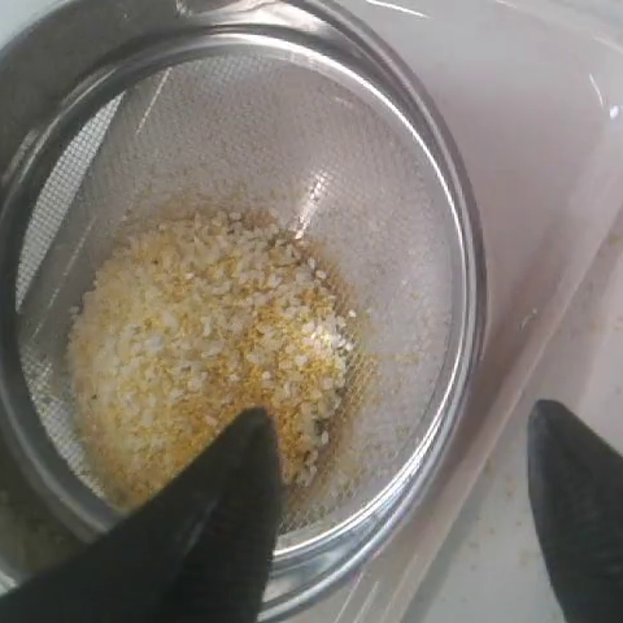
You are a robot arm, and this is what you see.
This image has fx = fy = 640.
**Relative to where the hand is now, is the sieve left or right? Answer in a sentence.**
To grasp the sieve, the jaws have to slide left.

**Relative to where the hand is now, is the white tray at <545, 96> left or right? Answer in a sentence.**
To grasp the white tray at <545, 96>, the jaws have to slide right.

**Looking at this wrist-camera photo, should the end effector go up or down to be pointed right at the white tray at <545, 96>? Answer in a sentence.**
To be aimed dead at the white tray at <545, 96>, I should move in my camera view up.

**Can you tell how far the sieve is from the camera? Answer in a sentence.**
The camera is separated from the sieve by 242 millimeters.

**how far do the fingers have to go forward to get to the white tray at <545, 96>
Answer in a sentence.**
The approach depth from the fingertips to the white tray at <545, 96> is about 129 millimeters.

